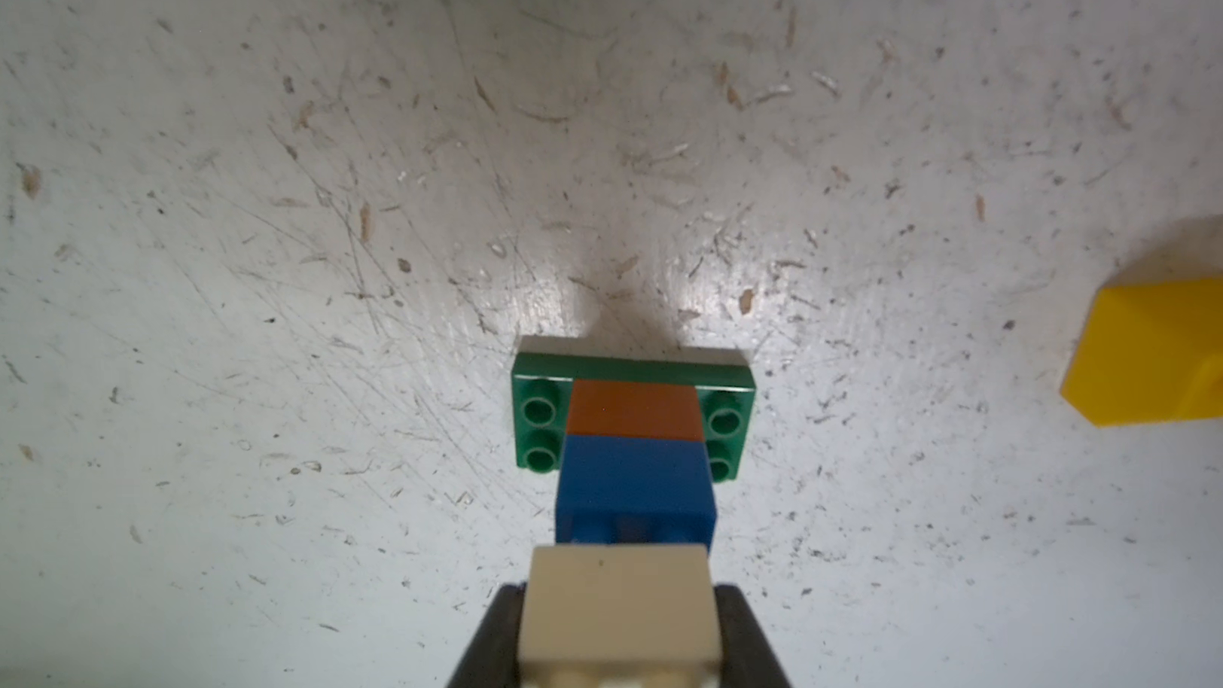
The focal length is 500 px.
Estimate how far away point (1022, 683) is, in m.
0.210
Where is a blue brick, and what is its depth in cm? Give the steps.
Pixel: (634, 486)
Edges: (558, 489), (712, 492)
Apparent size = sqrt((712 - 558)^2 + (492 - 489)^2) = 154 px
Real size ≈ 3.0 cm
Depth = focal length * real size / apparent size = 500 * 3.0 / 154 = 9.7 cm
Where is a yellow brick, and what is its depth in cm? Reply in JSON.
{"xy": [1206, 348], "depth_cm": 10.1}
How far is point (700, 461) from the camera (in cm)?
10.5
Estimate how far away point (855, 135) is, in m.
0.106
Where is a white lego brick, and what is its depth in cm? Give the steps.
Pixel: (619, 646)
Edges: (519, 662), (720, 662)
Apparent size = 720 - 519 = 201 px
Real size ≈ 2.9 cm
Depth = focal length * real size / apparent size = 500 * 2.9 / 201 = 7.2 cm
